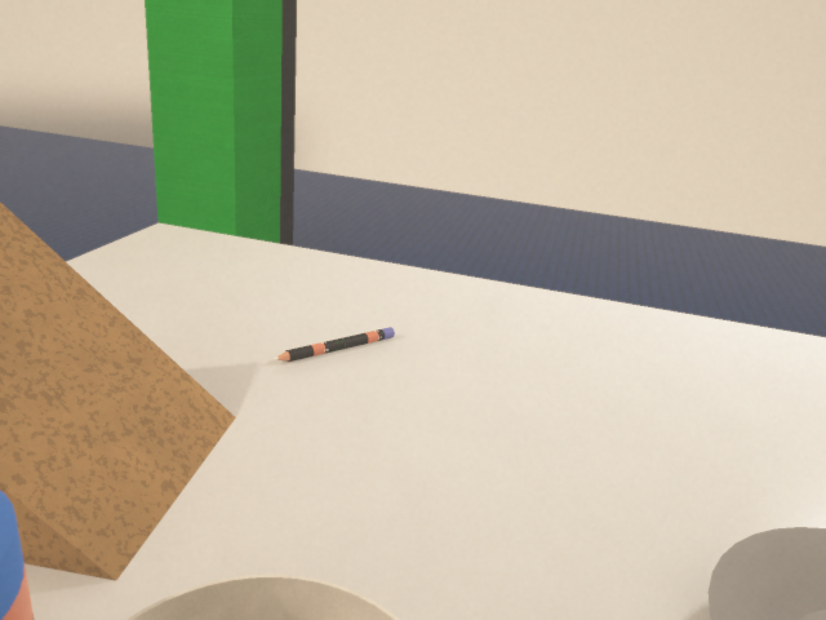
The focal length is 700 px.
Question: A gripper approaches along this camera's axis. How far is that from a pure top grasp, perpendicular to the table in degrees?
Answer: 67

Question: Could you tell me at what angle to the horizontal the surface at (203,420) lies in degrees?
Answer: 41

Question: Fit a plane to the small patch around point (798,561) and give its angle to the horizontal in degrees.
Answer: 30

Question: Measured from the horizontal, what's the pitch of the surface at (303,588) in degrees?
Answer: 90

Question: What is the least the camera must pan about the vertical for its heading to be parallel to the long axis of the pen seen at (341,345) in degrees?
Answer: 52

